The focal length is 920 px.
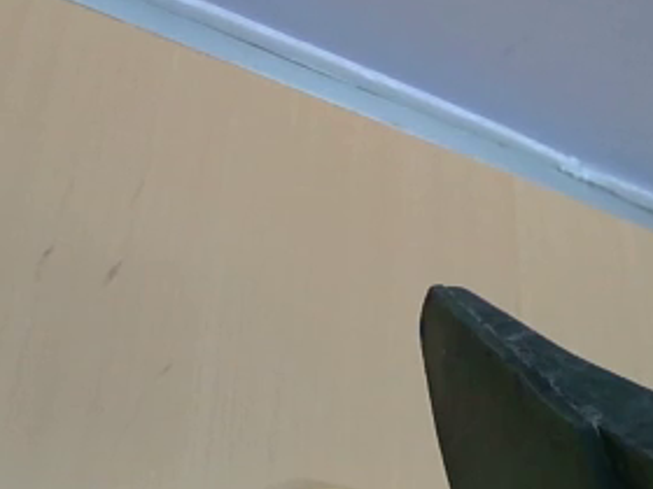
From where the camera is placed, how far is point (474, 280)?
0.57 metres

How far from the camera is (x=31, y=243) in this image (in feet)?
1.42

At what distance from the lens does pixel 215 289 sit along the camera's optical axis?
1.551ft

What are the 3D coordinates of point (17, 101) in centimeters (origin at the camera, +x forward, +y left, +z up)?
(46.0, 16.2, 7.5)

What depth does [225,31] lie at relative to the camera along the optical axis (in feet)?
1.84

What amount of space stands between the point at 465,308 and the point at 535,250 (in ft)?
1.58

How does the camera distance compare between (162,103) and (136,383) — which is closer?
(136,383)

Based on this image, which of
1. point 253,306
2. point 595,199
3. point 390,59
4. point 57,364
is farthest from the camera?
point 595,199

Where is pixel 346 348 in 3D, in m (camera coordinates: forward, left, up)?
(0.498, -0.009, -0.055)

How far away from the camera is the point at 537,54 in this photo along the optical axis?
586mm

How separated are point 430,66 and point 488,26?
0.05 meters

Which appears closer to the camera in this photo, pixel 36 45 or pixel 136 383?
pixel 136 383

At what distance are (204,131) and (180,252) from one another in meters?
0.08

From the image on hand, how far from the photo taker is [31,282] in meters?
0.42

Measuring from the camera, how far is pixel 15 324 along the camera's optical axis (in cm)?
41.0

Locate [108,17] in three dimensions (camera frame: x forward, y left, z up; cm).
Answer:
(51.3, 12.6, 13.2)

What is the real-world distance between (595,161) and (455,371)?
56.8cm

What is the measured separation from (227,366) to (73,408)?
83mm

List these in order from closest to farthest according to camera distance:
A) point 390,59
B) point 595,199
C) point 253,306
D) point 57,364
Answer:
point 57,364 → point 253,306 → point 390,59 → point 595,199

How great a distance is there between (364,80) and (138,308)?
0.24m

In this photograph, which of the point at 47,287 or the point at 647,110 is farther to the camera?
the point at 647,110

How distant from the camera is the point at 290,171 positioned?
53.2 cm

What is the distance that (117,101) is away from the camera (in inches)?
19.37
